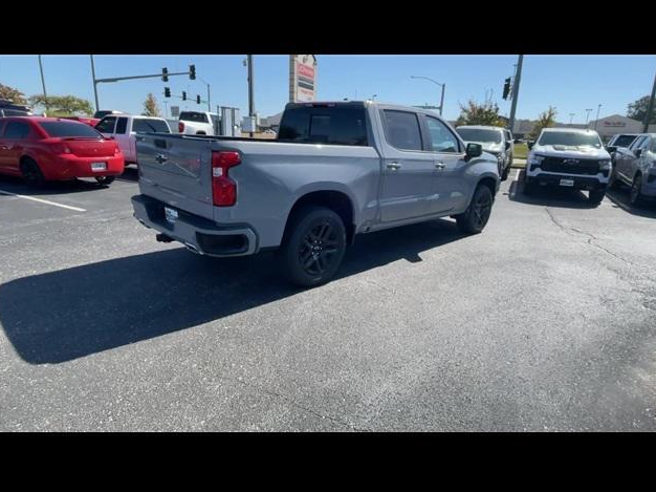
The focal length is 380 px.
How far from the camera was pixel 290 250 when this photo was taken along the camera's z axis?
3815 millimetres

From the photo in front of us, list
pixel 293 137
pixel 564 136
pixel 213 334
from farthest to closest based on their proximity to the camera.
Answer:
pixel 564 136
pixel 293 137
pixel 213 334

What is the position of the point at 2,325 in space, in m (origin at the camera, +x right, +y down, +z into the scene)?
(-2.68, 0.66, 3.17)

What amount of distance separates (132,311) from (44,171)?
6904 mm

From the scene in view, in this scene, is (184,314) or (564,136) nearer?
(184,314)

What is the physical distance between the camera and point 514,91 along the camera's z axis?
1925 centimetres

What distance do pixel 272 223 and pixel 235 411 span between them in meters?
1.70

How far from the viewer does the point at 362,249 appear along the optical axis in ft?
18.4

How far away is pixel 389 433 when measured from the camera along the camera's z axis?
7.18 ft

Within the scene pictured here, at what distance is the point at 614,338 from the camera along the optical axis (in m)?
3.36

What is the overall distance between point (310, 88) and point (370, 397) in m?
26.2

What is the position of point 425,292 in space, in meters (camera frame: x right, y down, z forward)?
(1.07, 0.50, 4.18)

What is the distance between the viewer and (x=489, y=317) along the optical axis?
3660 millimetres

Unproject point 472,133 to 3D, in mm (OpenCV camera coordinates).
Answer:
(4822, -3752, 12720)

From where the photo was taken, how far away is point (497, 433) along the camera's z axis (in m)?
2.21

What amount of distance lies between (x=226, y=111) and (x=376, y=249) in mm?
13991

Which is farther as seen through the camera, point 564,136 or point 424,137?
point 564,136

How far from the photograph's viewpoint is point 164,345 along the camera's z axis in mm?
2974

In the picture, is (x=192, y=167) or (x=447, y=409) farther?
(x=192, y=167)

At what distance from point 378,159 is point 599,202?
8.74 m

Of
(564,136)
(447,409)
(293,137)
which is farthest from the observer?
(564,136)

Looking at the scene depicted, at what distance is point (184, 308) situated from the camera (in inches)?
141

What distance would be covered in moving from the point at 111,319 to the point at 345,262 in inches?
107
